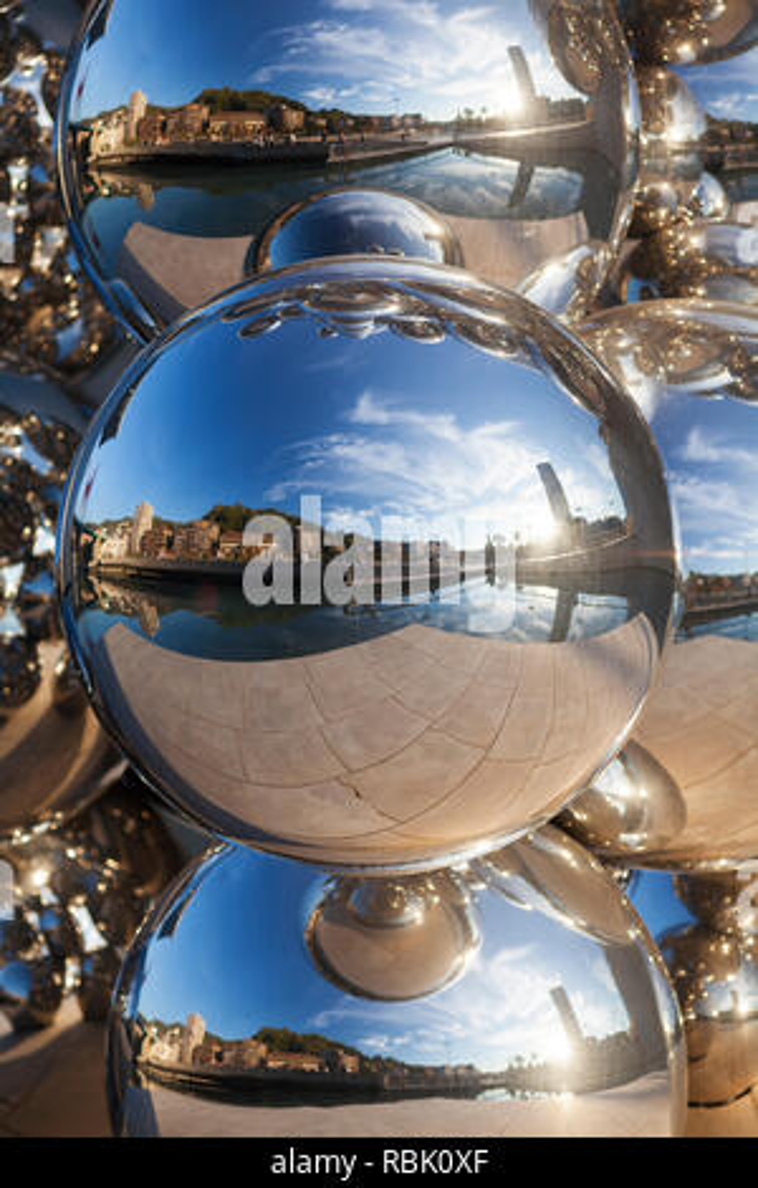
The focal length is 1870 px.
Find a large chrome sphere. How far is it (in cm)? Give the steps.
Position in the image: (370, 564)
Opposite edges: (66, 514), (668, 615)
Apparent size = sqrt((668 - 66)^2 + (615 - 514)^2) = 610 px
True size ≈ 100.0 cm
Distance = focal length * true size / apparent size = 1870 * 100.0 / 610 = 306.6 cm
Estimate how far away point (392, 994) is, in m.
3.784
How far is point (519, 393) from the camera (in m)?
3.085
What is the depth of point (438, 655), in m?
2.990
